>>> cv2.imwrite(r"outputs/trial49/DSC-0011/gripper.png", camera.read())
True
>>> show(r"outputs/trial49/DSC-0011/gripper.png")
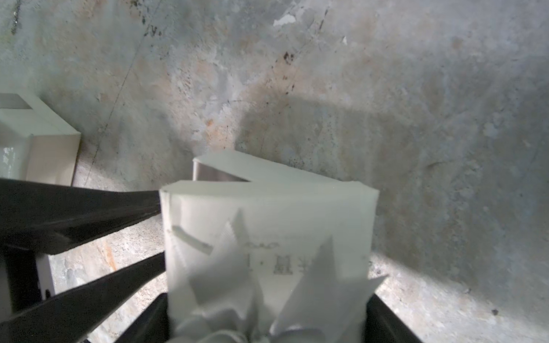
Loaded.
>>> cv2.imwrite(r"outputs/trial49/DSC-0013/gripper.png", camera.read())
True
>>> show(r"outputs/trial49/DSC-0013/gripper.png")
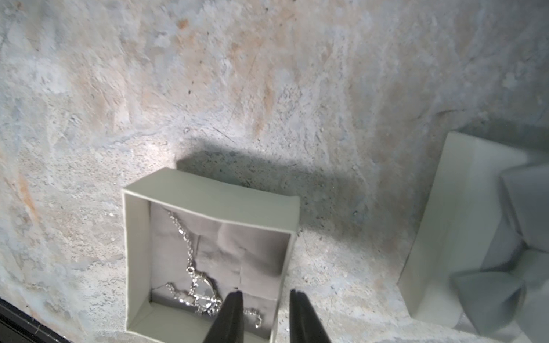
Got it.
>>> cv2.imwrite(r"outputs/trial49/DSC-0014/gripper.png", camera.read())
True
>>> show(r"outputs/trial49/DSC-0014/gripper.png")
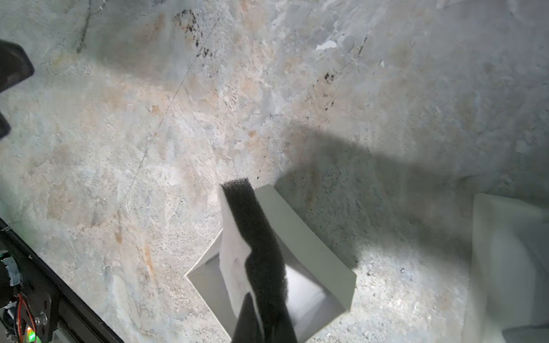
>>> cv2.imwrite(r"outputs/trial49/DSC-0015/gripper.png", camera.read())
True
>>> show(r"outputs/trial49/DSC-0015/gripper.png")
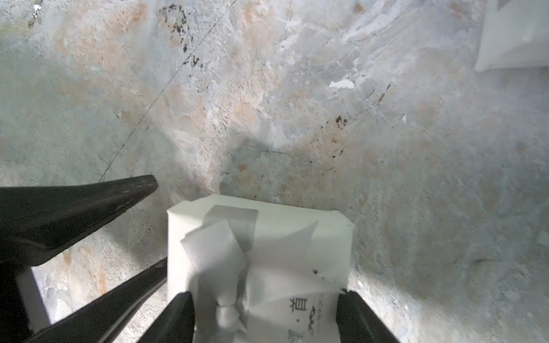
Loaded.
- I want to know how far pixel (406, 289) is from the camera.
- ~12.2 cm
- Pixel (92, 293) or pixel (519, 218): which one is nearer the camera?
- Pixel (519, 218)
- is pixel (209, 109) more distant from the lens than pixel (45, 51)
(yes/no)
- No
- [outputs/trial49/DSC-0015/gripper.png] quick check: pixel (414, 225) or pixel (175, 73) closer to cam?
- Pixel (414, 225)
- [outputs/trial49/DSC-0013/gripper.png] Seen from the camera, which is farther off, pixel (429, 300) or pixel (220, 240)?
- Pixel (220, 240)
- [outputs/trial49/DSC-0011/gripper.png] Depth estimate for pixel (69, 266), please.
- ~21.9 cm
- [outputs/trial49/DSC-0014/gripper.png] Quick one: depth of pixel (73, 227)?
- ~25.5 cm
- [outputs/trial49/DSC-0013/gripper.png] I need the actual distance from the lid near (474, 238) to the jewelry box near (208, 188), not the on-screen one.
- ~10.9 cm
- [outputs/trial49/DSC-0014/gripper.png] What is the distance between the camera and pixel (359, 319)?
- ~14.8 cm
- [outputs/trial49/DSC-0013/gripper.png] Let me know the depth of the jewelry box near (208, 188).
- ~12.0 cm
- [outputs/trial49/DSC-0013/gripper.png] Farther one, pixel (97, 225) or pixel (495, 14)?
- Pixel (97, 225)
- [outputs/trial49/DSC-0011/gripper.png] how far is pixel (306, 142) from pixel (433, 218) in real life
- ~6.7 cm
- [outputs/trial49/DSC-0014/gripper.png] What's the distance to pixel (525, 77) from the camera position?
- ~11.2 cm
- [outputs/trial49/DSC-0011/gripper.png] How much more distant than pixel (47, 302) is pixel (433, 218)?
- ~2.9 cm
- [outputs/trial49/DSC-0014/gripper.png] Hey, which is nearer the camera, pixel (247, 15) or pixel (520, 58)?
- Pixel (520, 58)
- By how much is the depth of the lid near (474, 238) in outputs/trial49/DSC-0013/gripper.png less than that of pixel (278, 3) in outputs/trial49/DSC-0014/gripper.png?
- 5.6 cm
